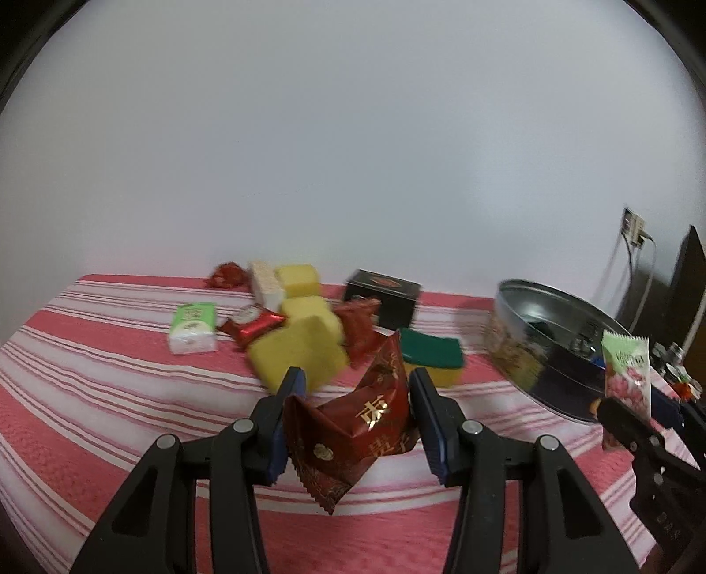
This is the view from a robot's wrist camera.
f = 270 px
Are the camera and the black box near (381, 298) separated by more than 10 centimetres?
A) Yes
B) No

A

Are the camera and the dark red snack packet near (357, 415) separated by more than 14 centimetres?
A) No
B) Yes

A

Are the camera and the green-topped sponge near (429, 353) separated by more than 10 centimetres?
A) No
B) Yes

B

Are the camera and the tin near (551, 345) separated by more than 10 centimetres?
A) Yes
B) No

A

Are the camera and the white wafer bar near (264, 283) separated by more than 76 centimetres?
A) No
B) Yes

A

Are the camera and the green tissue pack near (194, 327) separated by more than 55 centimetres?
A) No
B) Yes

A

